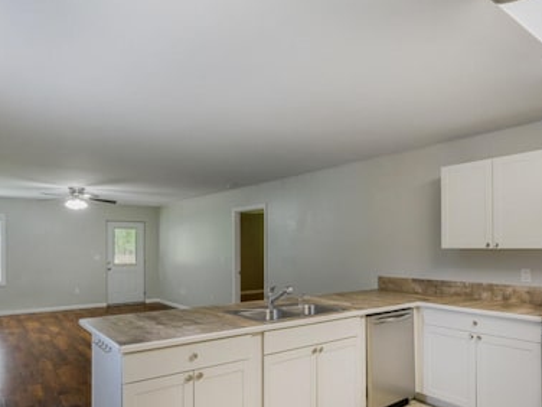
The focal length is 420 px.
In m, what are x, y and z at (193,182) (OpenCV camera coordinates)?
(-1.16, -0.30, 6.41)

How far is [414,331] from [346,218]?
1.83m

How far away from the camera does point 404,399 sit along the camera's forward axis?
328 cm

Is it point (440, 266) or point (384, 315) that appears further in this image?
point (440, 266)

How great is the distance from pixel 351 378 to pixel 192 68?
2335 mm

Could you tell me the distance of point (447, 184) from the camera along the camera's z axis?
355 centimetres

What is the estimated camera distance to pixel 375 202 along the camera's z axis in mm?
4591

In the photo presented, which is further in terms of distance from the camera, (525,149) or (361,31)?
(525,149)

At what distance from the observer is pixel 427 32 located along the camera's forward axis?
1.98 m

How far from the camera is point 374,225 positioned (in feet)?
15.0

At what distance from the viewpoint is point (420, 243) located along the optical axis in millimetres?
4059

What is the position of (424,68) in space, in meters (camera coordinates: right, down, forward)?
(0.87, -0.76, 2.37)

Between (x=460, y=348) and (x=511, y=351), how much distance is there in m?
0.38

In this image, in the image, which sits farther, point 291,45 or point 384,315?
point 384,315

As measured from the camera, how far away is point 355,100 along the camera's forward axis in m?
2.89

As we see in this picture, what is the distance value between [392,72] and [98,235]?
26.9ft

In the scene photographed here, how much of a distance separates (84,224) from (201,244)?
2830 millimetres

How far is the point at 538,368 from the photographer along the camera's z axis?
2.65 m

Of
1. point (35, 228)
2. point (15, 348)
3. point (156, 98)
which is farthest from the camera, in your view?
point (35, 228)

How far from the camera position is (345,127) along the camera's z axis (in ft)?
11.5

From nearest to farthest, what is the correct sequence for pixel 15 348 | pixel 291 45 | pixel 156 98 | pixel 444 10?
pixel 444 10 < pixel 291 45 < pixel 156 98 < pixel 15 348

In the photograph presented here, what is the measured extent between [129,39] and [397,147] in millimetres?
2854

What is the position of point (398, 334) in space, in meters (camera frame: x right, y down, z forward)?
(1.03, 1.05, 3.24)
